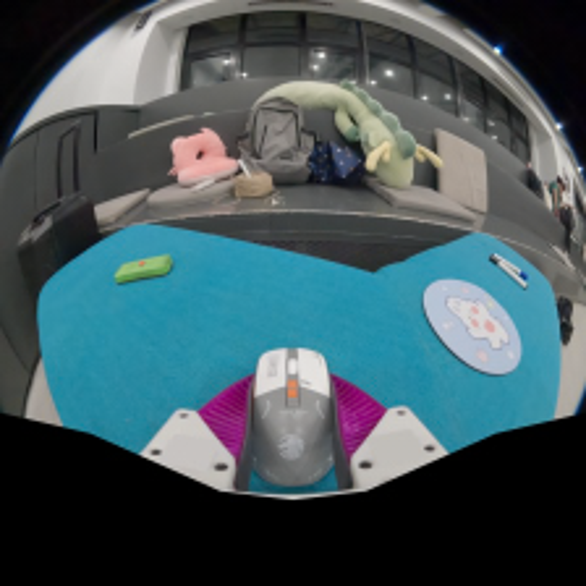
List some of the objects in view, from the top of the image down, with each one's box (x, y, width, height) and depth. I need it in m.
- green dragon plush toy: [256, 81, 186, 107]; 0.738 m
- gray backpack: [238, 97, 79, 86]; 0.833 m
- gray cushion: [434, 128, 55, 84]; 0.963 m
- pink neck pillow: [170, 128, 68, 58]; 0.905 m
- beige pouch: [233, 173, 42, 26]; 0.746 m
- gray cushion: [366, 175, 110, 47]; 0.782 m
- gray cushion: [146, 178, 87, 29]; 0.740 m
- gray cushion: [94, 188, 55, 40]; 0.682 m
- green eraser: [115, 254, 58, 29]; 0.330 m

